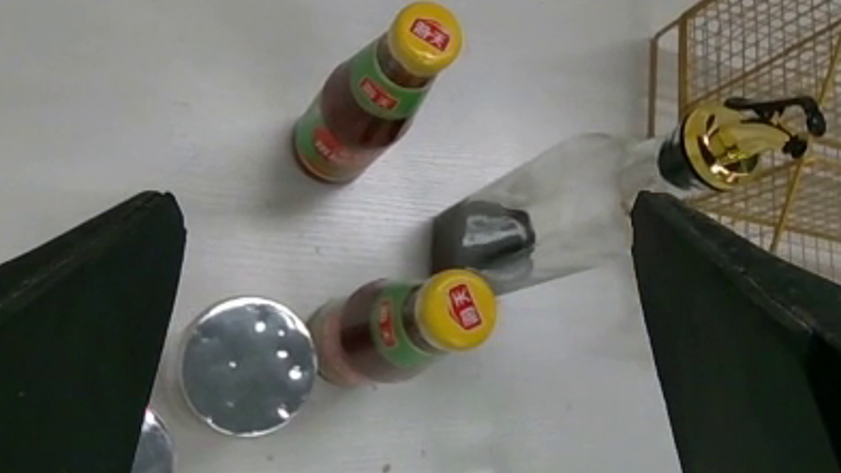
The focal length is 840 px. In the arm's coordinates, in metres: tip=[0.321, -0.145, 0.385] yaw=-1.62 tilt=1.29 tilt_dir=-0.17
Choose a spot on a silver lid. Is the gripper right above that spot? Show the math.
Silver lid: at (249, 362)
Spot straight below the gripper: (228, 347)
Offset right in the picture ≈ 0.008 m
Offset up in the picture ≈ -0.006 m
Picture right, in the arm's axes = (cos(yaw), sin(yaw)) = (cos(-1.62), sin(-1.62)) = (-0.049, -0.999)
Picture up, in the arm's axes = (-sin(yaw), cos(yaw)) = (0.999, -0.049)
Move = offset right × picture right + offset up × picture up = 0.008 × (-0.049, -0.999) + (-0.006) × (0.999, -0.049) = (-0.006, -0.008) m
Goal = tip + move = (0.321, -0.145) + (-0.006, -0.008) = (0.315, -0.153) m
Distance to move = √((-0.006)² + (-0.008)²) = 0.010 m
Lined up (within 0.02 m)? 0.010 < 0.02, so yes
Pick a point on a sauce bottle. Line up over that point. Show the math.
Sauce bottle: at (358, 116)
Spot straight below the gripper: (228, 347)
Offset right in the picture ≈ 0.060 m
Offset up in the picture ≈ 0.121 m
Picture right, in the arm's axes = (cos(yaw), sin(yaw)) = (cos(-1.62), sin(-1.62)) = (-0.049, -0.999)
Picture up, in the arm's axes = (-sin(yaw), cos(yaw)) = (0.999, -0.049)
Move = offset right × picture right + offset up × picture up = 0.060 × (-0.049, -0.999) + 0.121 × (0.999, -0.049) = (0.118, -0.066) m
Goal = tip + move = (0.321, -0.145) + (0.118, -0.066) = (0.439, -0.211) m
Distance to move = √(0.118² + (-0.066)²) = 0.135 m
Lined up before moving (within 0.02 m)? 0.135 ≥ 0.02, so no
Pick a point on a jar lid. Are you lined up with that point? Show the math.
Jar lid: at (424, 33)
Spot straight below the gripper: (228, 347)
Offset right in the picture ≈ 0.069 m
Offset up in the picture ≈ 0.135 m
Picture right, in the arm's axes = (cos(yaw), sin(yaw)) = (cos(-1.62), sin(-1.62)) = (-0.049, -0.999)
Picture up, in the arm's axes = (-sin(yaw), cos(yaw)) = (0.999, -0.049)
Move = offset right × picture right + offset up × picture up = 0.069 × (-0.049, -0.999) + 0.135 × (0.999, -0.049) = (0.131, -0.076) m
Goal = tip + move = (0.321, -0.145) + (0.131, -0.076) = (0.452, -0.221) m
Distance to move = √(0.131² + (-0.076)²) = 0.151 m
Lined up (within 0.02 m)? 0.151 ≥ 0.02, so no
